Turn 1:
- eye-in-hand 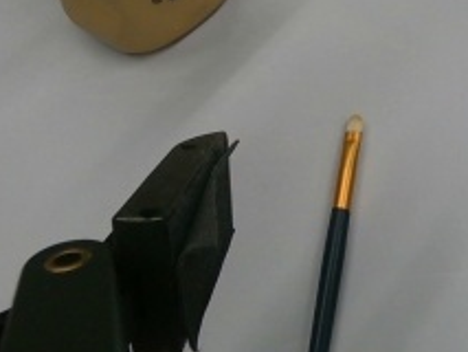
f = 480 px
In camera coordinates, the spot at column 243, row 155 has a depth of 20.7 cm.
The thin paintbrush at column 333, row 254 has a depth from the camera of 17.9 cm.
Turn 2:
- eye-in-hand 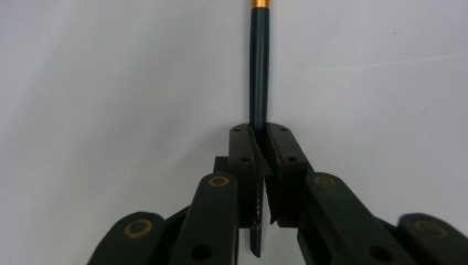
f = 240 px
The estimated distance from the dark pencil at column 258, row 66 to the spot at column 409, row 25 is 6.8 cm.
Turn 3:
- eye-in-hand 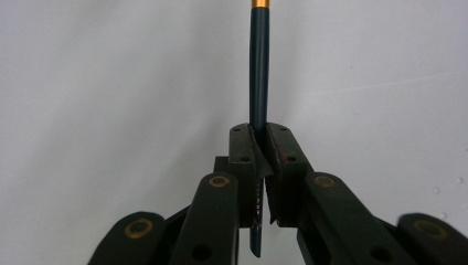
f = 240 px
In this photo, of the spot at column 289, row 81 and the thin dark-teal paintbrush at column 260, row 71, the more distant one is the spot at column 289, row 81.
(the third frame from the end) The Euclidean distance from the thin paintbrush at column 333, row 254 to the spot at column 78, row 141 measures 12.2 cm.
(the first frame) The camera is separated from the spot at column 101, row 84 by 23.3 cm.
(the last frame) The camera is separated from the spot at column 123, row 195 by 13.7 cm.
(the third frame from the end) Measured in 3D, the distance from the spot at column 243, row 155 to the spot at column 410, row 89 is 8.1 cm.
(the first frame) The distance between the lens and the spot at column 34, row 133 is 22.9 cm.
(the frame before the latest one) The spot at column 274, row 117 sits 10.3 cm from the camera.
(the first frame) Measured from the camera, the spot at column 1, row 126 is 23.3 cm away.
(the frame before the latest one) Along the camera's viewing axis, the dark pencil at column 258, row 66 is 9.8 cm out.
